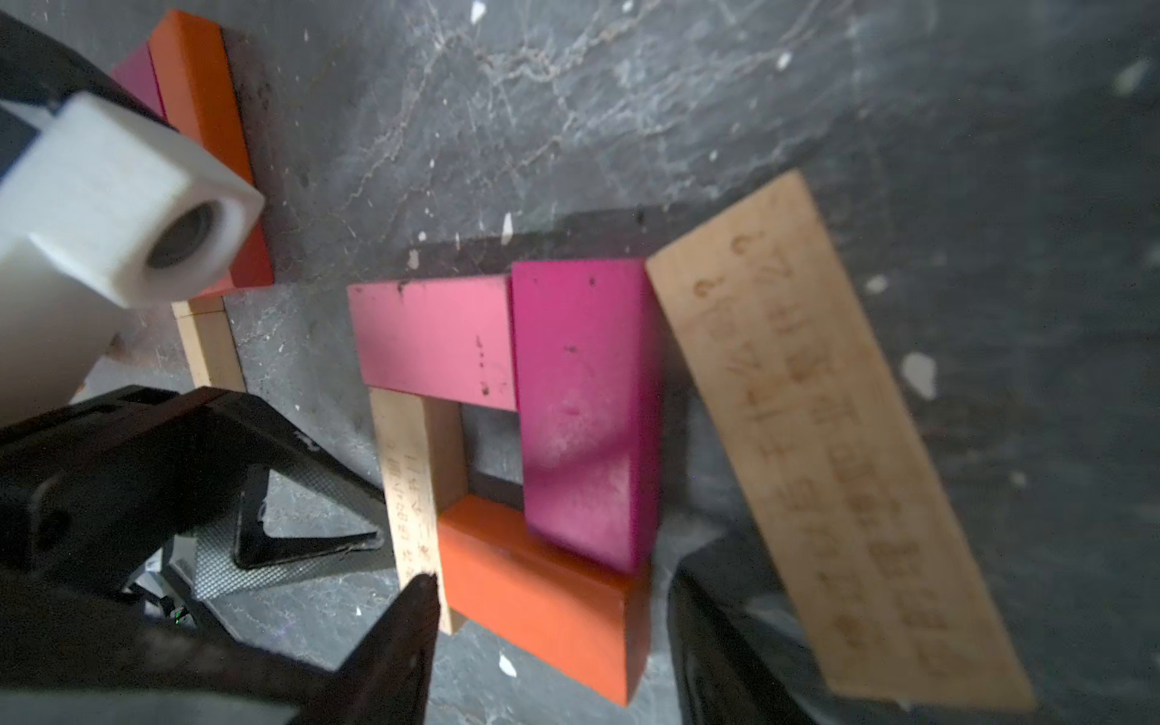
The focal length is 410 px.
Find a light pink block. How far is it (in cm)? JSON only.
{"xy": [432, 328], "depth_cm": 10.1}
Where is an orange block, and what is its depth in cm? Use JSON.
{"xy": [570, 610], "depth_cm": 9.6}
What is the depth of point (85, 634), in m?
0.07
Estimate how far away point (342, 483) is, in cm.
14.0
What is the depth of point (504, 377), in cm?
9.2
